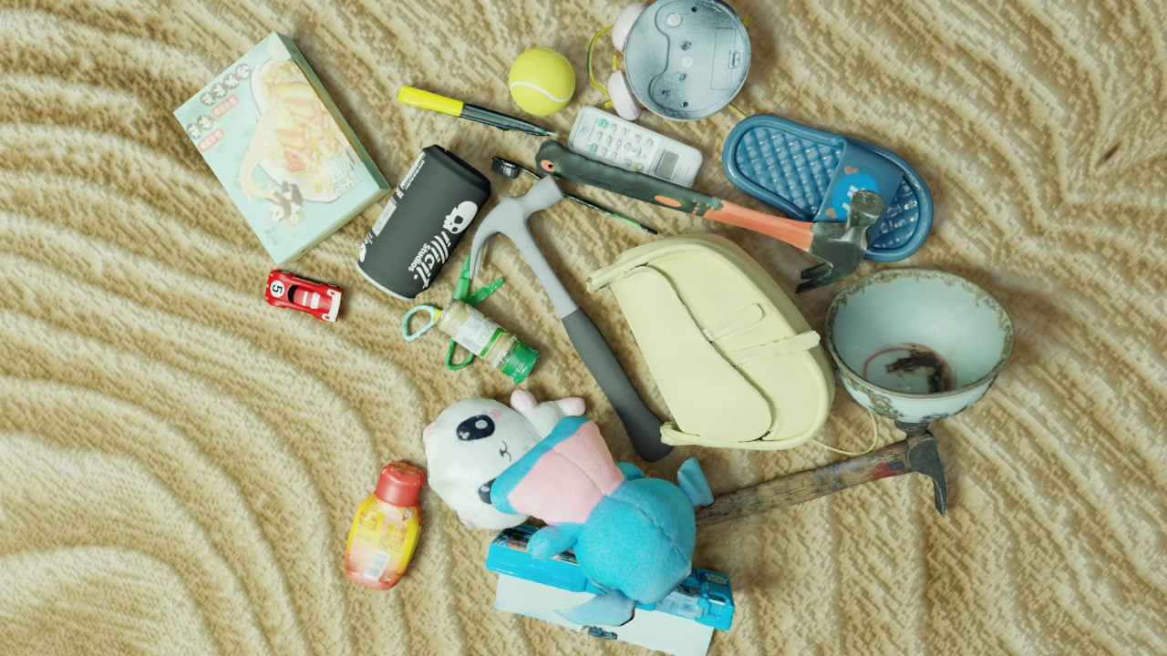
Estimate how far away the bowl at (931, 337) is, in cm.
78.5
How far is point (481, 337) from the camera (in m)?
0.844
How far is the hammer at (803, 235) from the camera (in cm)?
80.8
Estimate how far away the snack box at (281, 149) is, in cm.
87.5
